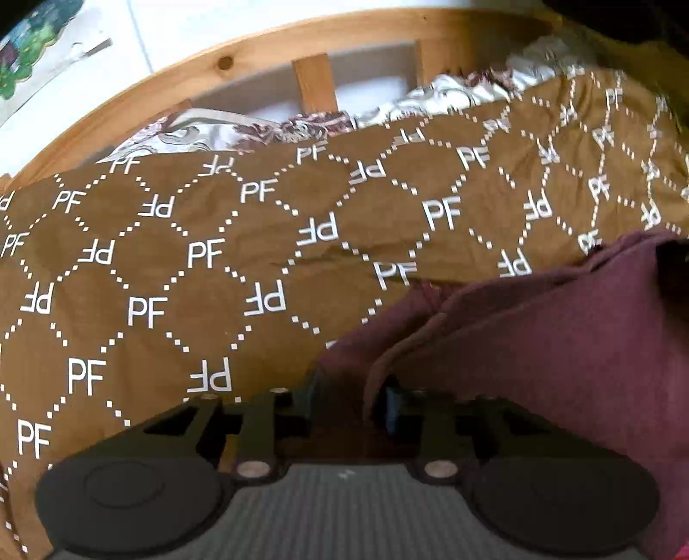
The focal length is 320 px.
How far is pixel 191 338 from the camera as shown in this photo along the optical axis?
0.699 feet

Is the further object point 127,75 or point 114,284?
point 127,75

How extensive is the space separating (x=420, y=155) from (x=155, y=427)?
0.274m

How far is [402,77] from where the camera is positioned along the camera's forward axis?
39.6cm

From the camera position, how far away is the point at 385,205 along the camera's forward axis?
9.46 inches

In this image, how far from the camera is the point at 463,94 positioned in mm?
326

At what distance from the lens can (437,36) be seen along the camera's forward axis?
1.085ft

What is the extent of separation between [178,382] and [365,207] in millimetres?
190

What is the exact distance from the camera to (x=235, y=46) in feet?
0.895

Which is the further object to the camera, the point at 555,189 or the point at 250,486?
the point at 555,189

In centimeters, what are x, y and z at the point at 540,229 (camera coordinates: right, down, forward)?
(16.8, -6.1, 23.6)

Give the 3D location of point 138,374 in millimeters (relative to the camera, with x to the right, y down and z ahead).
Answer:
(-145, 52, 183)

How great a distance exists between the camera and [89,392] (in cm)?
15.8

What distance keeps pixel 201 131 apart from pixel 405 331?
0.320 metres

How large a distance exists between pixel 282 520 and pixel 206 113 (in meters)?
0.414

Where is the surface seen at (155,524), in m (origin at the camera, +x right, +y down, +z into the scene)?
(-0.034, 0.040, 0.038)

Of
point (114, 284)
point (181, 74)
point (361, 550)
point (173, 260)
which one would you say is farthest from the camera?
point (181, 74)

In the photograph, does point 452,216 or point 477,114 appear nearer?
point 452,216

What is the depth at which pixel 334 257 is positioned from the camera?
23.7 cm

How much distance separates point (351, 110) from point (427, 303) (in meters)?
0.352

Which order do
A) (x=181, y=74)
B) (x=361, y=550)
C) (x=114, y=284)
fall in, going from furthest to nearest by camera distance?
(x=181, y=74) → (x=114, y=284) → (x=361, y=550)

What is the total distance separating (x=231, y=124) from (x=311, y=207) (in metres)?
0.195

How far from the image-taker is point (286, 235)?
243mm
